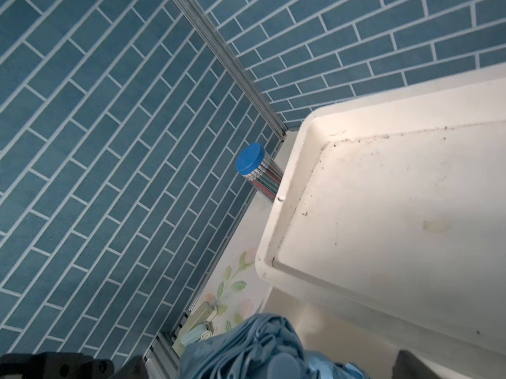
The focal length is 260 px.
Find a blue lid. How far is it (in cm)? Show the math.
Position in the image: (251, 157)
Edge pixels: (237, 171), (262, 147)
Apparent span = √((262 - 237)² + (171 - 147)²) = 35 px
Actual span ≈ 6.6 cm
Distance = focal length × actual span / apparent span = 260 × 6.6 / 35 = 49.0 cm
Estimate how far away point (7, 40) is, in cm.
46.9
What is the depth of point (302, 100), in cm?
77.0
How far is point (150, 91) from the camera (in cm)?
63.8
